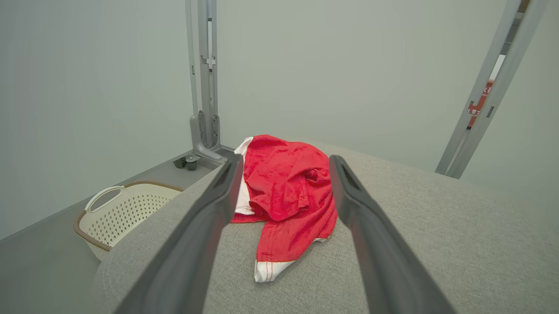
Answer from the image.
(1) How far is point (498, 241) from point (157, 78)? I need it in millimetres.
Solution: 984 mm
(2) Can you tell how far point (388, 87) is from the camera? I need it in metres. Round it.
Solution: 0.72 m
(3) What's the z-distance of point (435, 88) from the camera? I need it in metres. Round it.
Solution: 0.66 m
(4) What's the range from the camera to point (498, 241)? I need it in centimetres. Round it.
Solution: 28 cm
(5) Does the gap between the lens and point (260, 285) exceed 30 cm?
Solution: no
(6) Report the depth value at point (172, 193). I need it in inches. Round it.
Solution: 27 in
